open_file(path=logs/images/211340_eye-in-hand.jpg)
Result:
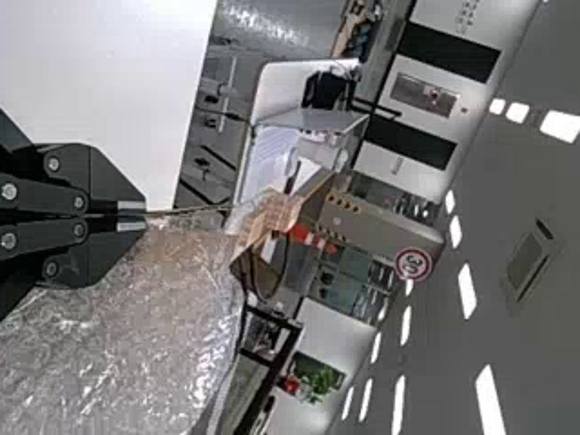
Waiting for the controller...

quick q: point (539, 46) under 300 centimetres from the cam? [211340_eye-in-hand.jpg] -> no
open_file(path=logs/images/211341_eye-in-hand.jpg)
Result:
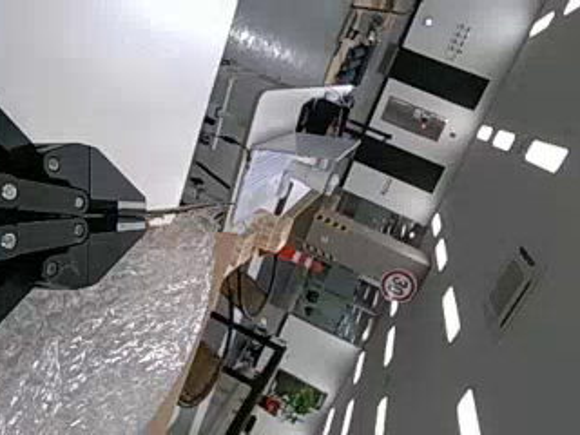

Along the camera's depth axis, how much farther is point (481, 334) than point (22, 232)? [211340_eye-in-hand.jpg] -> 424 centimetres
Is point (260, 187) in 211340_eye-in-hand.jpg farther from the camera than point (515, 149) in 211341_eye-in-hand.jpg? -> no
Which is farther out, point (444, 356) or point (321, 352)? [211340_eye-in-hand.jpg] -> point (321, 352)
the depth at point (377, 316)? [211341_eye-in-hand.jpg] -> 1176 centimetres
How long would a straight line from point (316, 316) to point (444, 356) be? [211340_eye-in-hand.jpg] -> 688 centimetres
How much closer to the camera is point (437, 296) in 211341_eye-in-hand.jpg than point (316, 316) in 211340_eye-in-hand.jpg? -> 532 centimetres
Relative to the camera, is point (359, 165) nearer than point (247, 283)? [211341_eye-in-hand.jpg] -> no
